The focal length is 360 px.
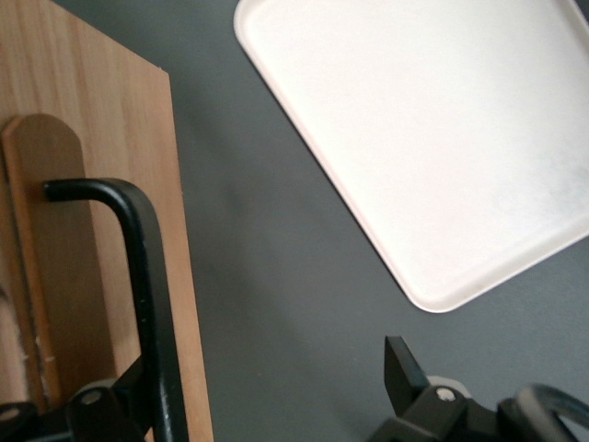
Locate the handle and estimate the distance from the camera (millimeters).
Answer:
(147, 276), 111 millimeters

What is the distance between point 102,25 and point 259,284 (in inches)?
12.84

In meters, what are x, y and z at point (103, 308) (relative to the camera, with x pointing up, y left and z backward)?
(-0.035, 0.078, -0.141)

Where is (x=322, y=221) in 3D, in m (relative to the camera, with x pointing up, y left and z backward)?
(0.000, -0.025, -0.382)

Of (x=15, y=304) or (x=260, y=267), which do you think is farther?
(x=260, y=267)

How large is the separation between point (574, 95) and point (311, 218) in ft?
0.917

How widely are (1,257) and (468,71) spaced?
0.382 metres

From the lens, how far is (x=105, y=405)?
92 mm

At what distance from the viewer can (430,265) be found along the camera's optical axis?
375mm

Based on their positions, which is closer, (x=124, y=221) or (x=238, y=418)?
(x=124, y=221)

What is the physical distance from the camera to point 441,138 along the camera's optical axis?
0.355 m

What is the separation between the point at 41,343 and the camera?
0.364ft

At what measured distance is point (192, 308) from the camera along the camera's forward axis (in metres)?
0.219

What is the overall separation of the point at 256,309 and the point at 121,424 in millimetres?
331

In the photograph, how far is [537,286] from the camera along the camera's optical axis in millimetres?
367

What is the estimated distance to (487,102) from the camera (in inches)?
13.58

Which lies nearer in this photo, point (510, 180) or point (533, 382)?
point (510, 180)

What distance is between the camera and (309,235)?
38.6cm
